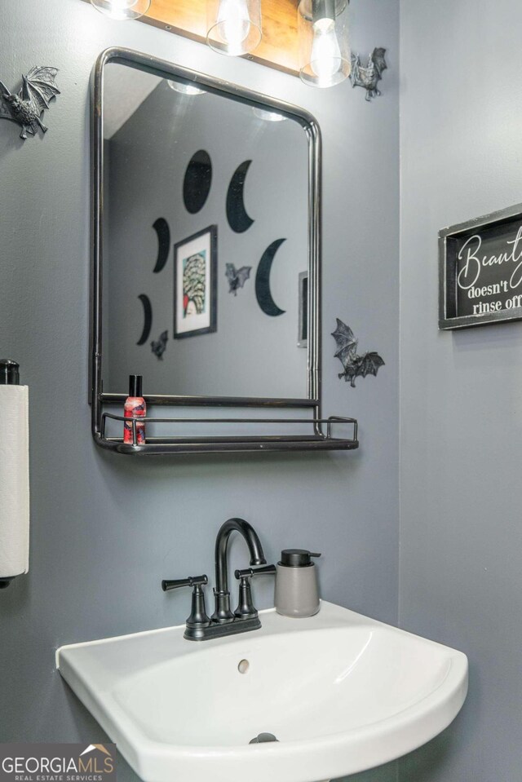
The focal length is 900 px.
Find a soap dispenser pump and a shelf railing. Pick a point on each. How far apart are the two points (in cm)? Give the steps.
Soap dispenser pump: pixel (297, 584), depth ≈ 168.1 cm
Shelf railing: pixel (227, 439), depth ≈ 162.5 cm
Difference in the image plane ≈ 30.2 cm
Depth difference = 168.1 − 162.5 = 5.6 cm
Total distance = √(difference in the image plane² + depth difference²) = √(30.2² + 5.6²) = 30.7 cm
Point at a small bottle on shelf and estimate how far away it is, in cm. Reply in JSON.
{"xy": [134, 412], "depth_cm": 152.3}
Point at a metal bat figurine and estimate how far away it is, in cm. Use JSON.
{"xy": [352, 356], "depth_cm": 184.4}
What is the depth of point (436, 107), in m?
1.844
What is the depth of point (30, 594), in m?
1.486
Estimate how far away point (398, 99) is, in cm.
193.3
